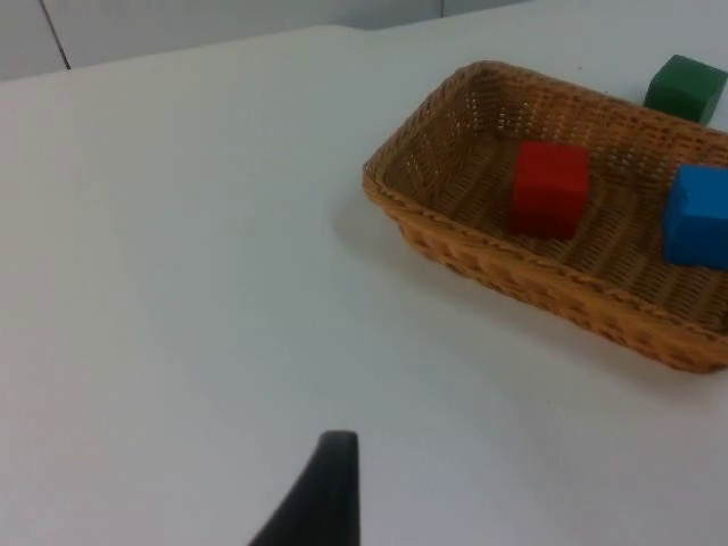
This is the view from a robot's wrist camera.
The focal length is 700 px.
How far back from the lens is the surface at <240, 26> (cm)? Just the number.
71.8
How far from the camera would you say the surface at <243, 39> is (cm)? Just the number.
72.8
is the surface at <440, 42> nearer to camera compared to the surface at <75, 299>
no
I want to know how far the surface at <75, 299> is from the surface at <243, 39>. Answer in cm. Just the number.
35.5
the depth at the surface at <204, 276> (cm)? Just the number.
52.0
